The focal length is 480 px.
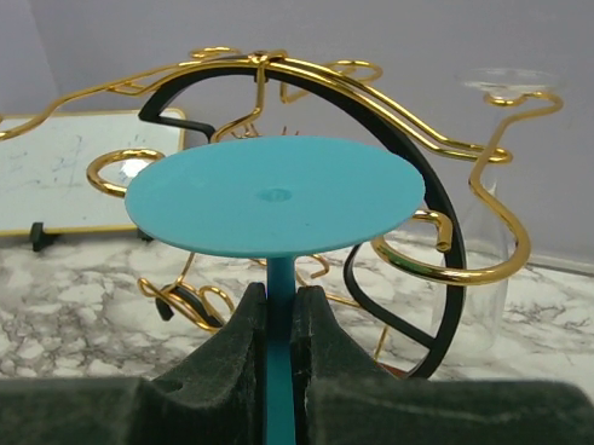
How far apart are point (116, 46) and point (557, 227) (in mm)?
693

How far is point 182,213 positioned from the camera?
0.112 meters

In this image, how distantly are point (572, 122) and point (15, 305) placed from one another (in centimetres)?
67.7

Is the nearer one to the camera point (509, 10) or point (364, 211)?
point (364, 211)

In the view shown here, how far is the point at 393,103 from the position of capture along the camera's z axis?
0.254 m

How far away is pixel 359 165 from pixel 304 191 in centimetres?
2.2

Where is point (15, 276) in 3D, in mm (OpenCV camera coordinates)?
(-363, 69, 615)

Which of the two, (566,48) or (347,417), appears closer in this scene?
(347,417)

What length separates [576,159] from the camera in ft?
1.776

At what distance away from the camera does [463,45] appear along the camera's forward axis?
0.540 metres

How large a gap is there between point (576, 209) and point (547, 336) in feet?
0.607

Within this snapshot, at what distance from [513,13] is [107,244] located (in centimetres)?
58.5

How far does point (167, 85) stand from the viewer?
0.307 metres

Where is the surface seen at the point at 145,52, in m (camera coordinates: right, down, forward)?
(-0.231, -0.260, 0.738)

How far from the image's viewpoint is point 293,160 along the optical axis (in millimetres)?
138

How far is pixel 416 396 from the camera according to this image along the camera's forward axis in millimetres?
34

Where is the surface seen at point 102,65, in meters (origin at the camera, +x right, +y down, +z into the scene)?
(-0.318, -0.256, 0.788)

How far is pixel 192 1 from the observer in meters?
0.664

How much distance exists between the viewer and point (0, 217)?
67.5cm

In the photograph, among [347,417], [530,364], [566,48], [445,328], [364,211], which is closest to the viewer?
[347,417]

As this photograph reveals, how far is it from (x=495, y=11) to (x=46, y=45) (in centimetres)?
71.1

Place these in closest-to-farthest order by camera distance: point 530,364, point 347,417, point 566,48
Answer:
point 347,417, point 530,364, point 566,48

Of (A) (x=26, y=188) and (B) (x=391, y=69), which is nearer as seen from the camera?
(B) (x=391, y=69)
